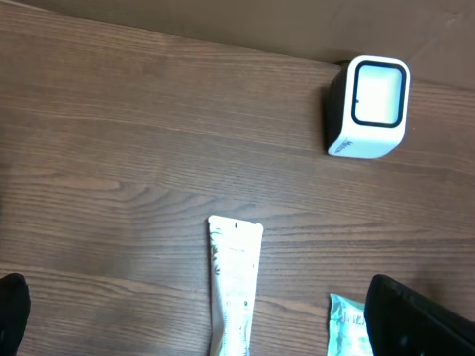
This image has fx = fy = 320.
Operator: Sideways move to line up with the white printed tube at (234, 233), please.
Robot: Approximately 5.4 centimeters right.
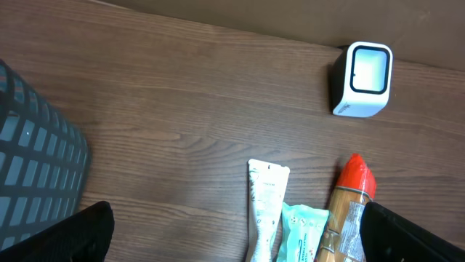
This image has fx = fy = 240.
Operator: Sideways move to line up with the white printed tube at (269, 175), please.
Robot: Approximately 6.3 centimeters right.
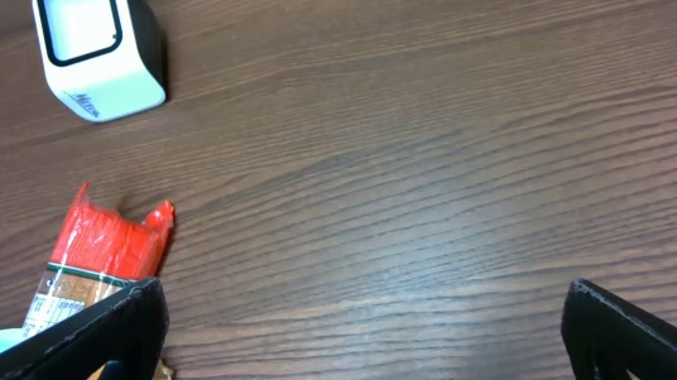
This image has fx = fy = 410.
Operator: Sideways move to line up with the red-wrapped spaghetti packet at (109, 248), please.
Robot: Approximately 19.0 centimeters left.
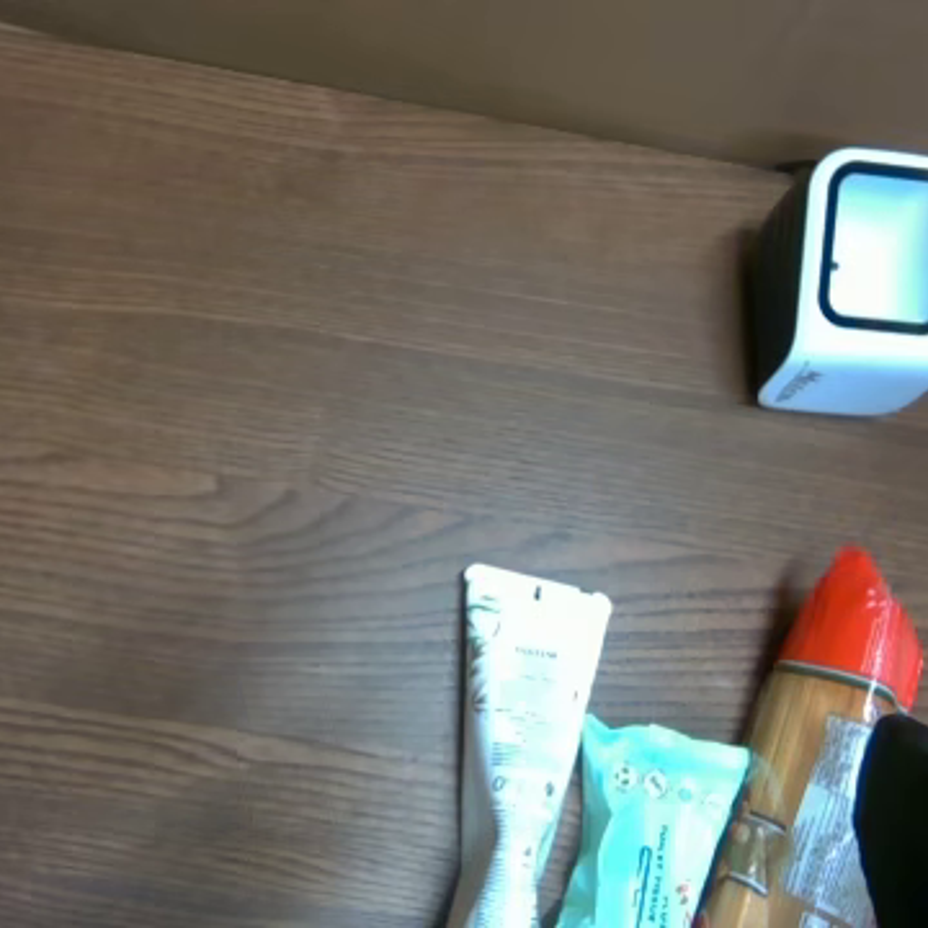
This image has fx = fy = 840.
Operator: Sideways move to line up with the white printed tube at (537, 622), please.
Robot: Approximately 6.5 centimeters right.
